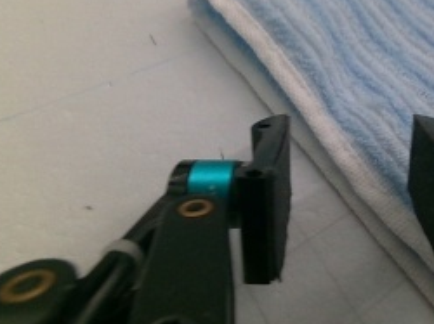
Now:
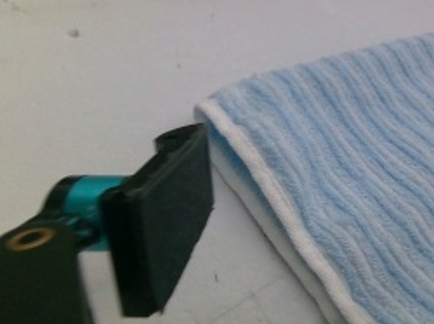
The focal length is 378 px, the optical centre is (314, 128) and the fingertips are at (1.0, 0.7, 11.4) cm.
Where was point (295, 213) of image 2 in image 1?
[314, 96]
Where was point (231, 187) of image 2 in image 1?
[234, 68]
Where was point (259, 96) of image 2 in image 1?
out of view
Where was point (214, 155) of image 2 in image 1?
[213, 35]
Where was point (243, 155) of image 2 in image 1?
[244, 32]
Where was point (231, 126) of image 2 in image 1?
out of view
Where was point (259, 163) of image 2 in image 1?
[264, 40]
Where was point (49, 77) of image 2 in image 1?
out of view
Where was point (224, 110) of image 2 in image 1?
out of view
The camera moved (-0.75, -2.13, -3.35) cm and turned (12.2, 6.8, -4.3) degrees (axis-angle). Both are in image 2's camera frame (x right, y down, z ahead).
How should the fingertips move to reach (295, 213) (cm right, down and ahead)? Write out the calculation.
Same point in image 1: (314, 96)
Lens distortion: small
Corrected for the turn = (314, 96) rotated by (-12.2, -6.8, 4.3) degrees = (268, 175)
Disparity in y = 175 - 213 = -38 px
Pixels from centre = 175 - 128 = 47 px
Depth = (focal length * move down - pixels from centre * move ahead) / disparity = (378 * (-2.13) - 47 * (-3.35)) / (-38) = (-805.14 - (-157.45)) / (-38) = -647.69 / (-38) = 17.0 cm
Right of the camera = (x - centre x) * depth / focal length = (295 - 314) * 17.0 / 378 = -0.9 cm
Down from the camera = (y - centre y) * depth / focal length = (213 - 128) * 17.0 / 378 = 3.8 cm
Offset = (right, down, depth) - fingertips = (-0.9, 3.8, 17.0) - (1.0, 0.7, 11.4) = (-1.9, 3.1, 5.6) cm
Is that point where the fingertips would close? no
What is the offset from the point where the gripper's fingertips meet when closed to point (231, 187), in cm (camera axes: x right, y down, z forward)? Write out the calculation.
Same point in image 1: (234, 68)
Lens distortion: small
Corrected for the turn = (234, 68) rotated by (-12.2, -6.8, 4.3) degrees = (189, 141)
Disparity in y = 141 - 187 = -46 px
Pixels from centre = 141 - 128 = 13 px
Depth = (focal length * move down - pixels from centre * move ahead) / disparity = (378 * (-2.13) - 13 * (-3.35)) / (-46) = (-805.14 - (-43.55)) / (-46) = -761.59 / (-46) = 16.6 cm
Right of the camera = (x - centre x) * depth / focal length = (231 - 314) * 16.6 / 378 = -3.6 cm
Down from the camera = (y - centre y) * depth / focal length = (187 - 128) * 16.6 / 378 = 2.6 cm
Offset = (right, down, depth) - fingertips = (-3.6, 2.6, 16.6) - (1.0, 0.7, 11.4) = (-4.6, 1.9, 5.2) cm
Is that point where the fingertips would close? no
